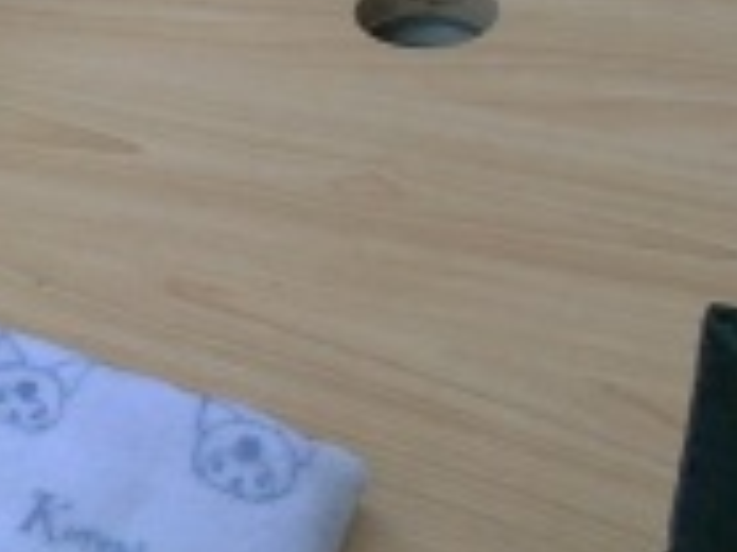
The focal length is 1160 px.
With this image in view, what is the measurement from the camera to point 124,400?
9.44 inches

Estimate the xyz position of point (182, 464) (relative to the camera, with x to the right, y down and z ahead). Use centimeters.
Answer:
(-3.8, 3.8, 23.1)

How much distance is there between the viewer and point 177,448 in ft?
0.76

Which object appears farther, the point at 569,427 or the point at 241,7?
the point at 241,7

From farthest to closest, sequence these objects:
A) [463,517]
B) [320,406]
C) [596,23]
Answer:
[596,23]
[320,406]
[463,517]

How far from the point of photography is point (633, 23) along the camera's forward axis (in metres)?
0.40

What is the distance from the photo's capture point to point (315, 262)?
0.32 metres

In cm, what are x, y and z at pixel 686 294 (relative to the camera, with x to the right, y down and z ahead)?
(7.9, 0.5, 31.0)

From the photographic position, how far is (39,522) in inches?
8.74

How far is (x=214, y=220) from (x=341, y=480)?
0.12 metres

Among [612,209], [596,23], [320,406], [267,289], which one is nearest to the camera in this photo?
[320,406]

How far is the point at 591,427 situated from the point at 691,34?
0.572 feet

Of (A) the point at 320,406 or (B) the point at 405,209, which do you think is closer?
(A) the point at 320,406

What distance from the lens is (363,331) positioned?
29.9 centimetres

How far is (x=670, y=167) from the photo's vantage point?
34.8 cm

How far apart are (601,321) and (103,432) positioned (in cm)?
13.3

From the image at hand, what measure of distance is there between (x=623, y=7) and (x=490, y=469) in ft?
0.67

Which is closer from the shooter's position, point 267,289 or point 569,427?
point 569,427

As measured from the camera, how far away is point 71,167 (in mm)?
350

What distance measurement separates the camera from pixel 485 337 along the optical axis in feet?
0.98

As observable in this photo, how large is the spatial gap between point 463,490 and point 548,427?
28mm

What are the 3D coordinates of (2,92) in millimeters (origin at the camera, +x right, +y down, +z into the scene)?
(-124, -62, 379)

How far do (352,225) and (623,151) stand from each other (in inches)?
3.34
